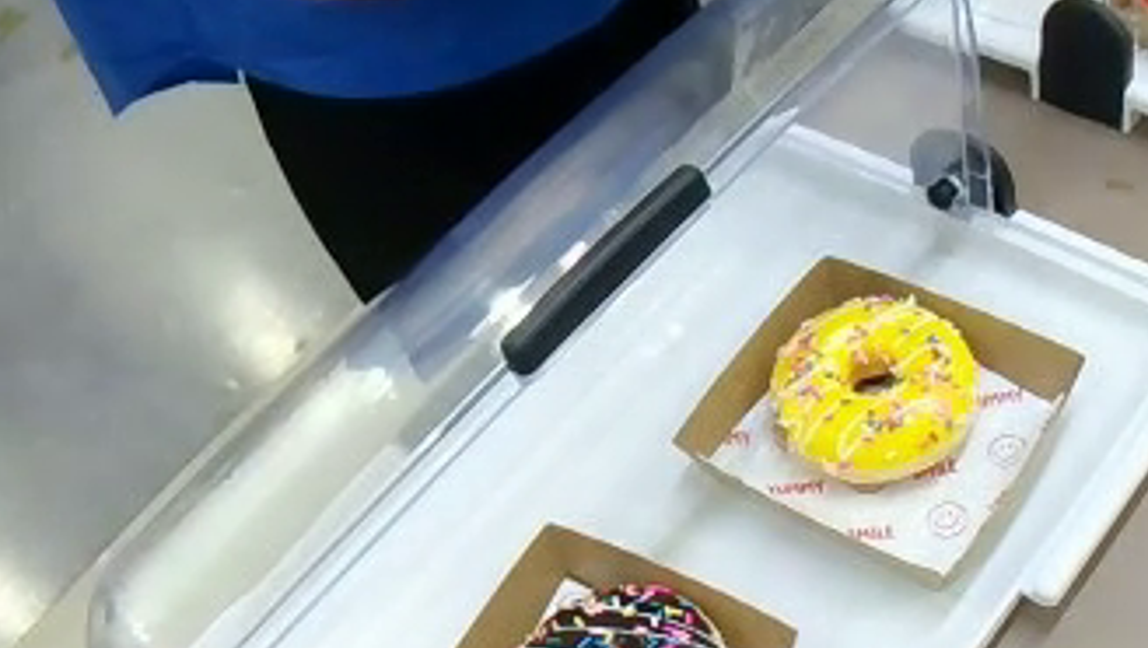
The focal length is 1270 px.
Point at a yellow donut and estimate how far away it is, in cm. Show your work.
Pixel: (876, 383)
Opposite edges: (771, 392), (974, 392)
Apparent size = 974 - 771 = 203 px
Physical size ≈ 9.1 cm
Depth = focal length · physical size / apparent size = 1270 · 9.1 / 203 = 56.9 cm
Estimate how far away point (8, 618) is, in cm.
177.1
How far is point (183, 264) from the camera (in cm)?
216.3
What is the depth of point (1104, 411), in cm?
56.4
